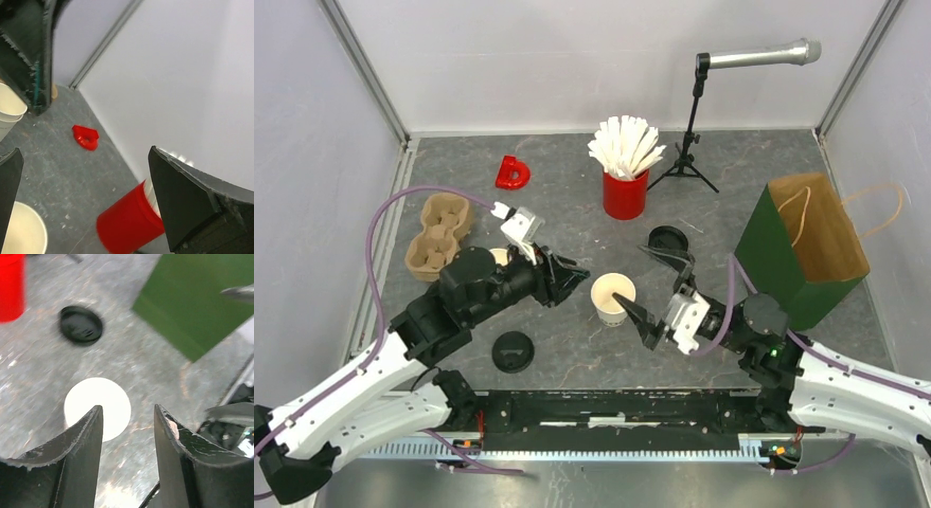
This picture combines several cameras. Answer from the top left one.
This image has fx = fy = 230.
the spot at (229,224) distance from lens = 7.2 cm.
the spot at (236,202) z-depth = 7.0 cm.
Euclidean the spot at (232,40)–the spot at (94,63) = 50.4 cm.
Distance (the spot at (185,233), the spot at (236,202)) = 3.9 cm.
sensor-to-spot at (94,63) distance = 96.5 cm.
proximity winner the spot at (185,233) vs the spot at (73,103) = The spot at (185,233).
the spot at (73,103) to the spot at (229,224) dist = 81.2 cm.
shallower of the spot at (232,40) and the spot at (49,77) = The spot at (49,77).
